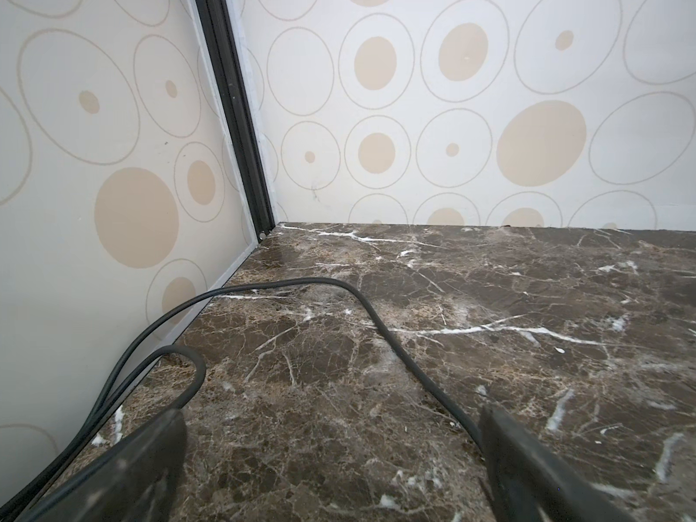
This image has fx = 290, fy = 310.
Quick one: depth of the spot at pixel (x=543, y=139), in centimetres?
41.2 cm or so.
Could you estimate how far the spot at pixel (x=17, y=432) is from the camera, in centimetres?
Roughly 21.4 cm.
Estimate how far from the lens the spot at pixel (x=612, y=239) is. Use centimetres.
The camera is 39.0 cm from the spot at pixel (x=612, y=239).
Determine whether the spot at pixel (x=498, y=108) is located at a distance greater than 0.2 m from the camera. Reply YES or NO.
YES
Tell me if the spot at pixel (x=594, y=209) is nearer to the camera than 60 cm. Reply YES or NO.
YES
